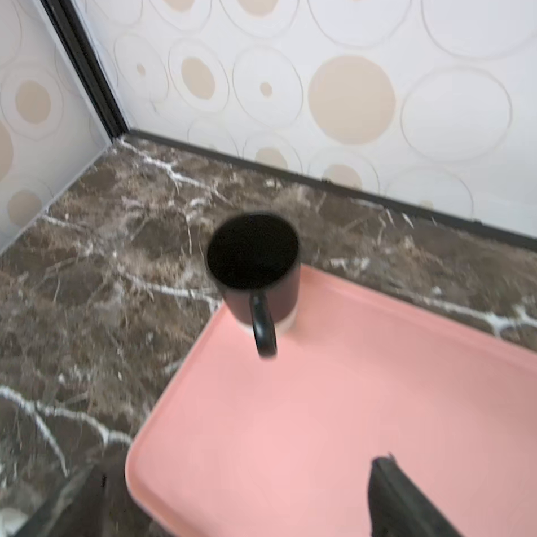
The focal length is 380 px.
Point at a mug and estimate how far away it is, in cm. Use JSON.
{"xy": [252, 252], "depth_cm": 38.5}
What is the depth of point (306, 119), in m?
0.495
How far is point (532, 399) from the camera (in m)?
0.321
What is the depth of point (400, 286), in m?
0.408
